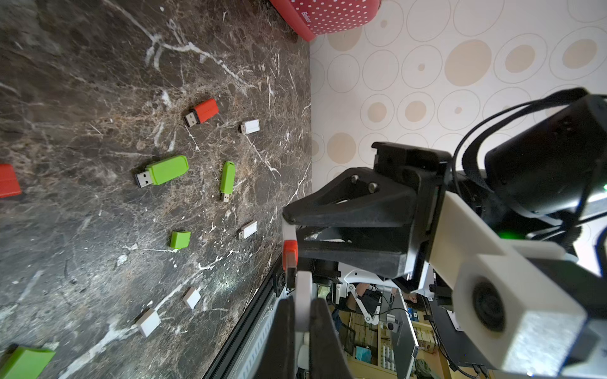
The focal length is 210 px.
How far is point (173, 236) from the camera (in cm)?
23.2
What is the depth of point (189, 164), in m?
0.249
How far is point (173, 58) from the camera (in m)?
0.219
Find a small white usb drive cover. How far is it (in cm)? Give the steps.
Location: (304, 289)
Endpoints: (303, 271), (303, 332)
Size in pixels = 332 − 271 = 61 px
Real size ≈ 2.5 cm
Depth = focal length × real size / size in pixels = 210 × 2.5 / 61 = 8.6 cm
